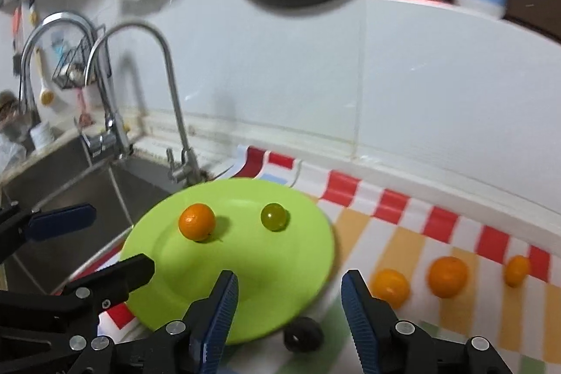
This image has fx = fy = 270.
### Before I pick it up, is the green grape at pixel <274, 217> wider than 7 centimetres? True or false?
False.

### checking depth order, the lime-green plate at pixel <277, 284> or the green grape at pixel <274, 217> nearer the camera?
The lime-green plate sits closer.

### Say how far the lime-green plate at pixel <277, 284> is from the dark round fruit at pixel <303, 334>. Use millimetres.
My estimate is 61 millimetres.

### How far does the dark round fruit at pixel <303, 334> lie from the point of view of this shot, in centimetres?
Somewhere near 17.4 centimetres.

